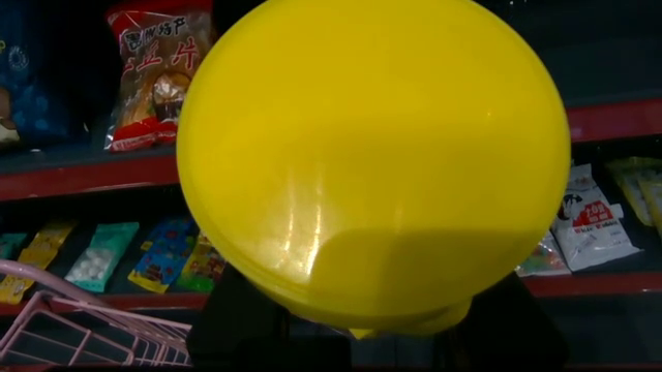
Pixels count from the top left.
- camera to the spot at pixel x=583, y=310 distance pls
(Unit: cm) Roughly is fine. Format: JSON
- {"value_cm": 100}
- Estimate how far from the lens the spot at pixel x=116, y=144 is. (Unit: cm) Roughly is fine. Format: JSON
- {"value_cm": 50}
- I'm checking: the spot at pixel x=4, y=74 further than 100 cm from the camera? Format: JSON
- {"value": false}
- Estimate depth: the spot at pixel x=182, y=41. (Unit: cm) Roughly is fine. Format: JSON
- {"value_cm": 49}
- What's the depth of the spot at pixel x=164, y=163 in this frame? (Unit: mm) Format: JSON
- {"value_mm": 477}
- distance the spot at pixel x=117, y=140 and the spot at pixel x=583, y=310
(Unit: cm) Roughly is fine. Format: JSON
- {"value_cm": 127}
